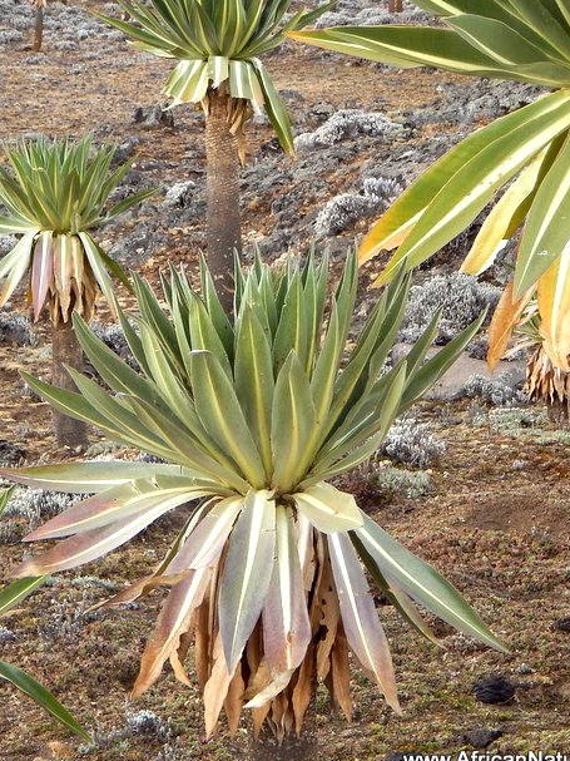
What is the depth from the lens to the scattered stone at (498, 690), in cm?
493.0
